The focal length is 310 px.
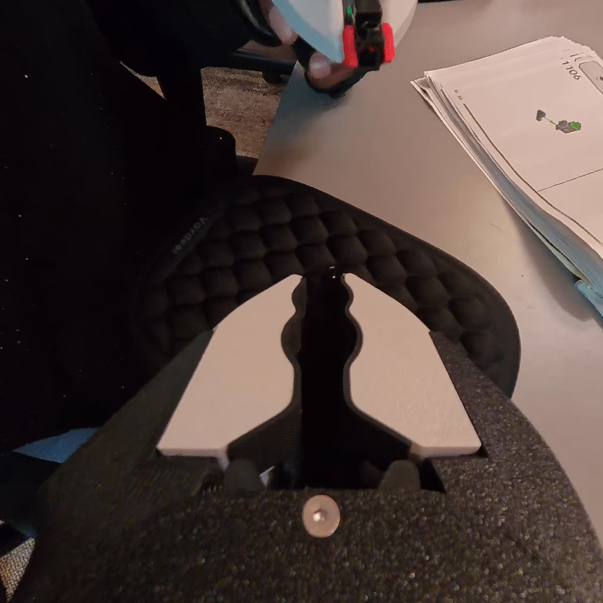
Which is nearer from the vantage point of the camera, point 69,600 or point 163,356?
point 69,600

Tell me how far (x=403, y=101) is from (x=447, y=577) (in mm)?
254

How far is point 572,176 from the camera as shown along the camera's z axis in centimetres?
17.4

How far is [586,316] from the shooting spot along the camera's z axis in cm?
15.3

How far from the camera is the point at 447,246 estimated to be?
0.173 metres

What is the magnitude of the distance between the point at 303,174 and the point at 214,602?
0.641 feet

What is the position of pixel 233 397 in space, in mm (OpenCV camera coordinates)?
(-15, 23, 76)

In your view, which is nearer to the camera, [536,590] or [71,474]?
[536,590]

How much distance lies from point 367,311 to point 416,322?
0.052 ft

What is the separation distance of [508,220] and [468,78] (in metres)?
0.119

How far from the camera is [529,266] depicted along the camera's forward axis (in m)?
0.165

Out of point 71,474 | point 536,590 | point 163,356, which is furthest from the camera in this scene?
point 163,356

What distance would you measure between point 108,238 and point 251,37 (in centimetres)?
16.8

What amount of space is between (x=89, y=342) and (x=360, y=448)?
194 mm

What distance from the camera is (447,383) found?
0.247 ft

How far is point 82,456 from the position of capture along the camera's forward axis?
0.215 feet

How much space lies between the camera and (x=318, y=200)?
166 mm

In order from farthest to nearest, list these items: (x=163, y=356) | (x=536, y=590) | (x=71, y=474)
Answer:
(x=163, y=356)
(x=71, y=474)
(x=536, y=590)

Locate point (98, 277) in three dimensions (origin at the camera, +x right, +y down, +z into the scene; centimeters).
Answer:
(-11.6, -1.4, 19.5)

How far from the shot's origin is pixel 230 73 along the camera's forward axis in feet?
4.096

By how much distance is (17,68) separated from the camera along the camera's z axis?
0.154 meters

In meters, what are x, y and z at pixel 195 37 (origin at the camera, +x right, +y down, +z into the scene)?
(-0.074, -0.190, 0.233)
